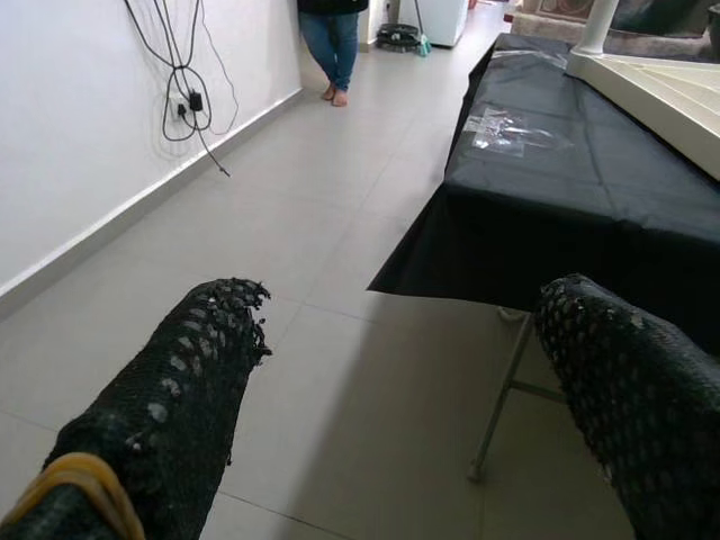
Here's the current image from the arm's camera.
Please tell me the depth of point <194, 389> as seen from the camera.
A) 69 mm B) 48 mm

A) 69 mm

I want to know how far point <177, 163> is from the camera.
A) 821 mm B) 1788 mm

B) 1788 mm

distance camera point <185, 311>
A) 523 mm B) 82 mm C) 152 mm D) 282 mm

B) 82 mm

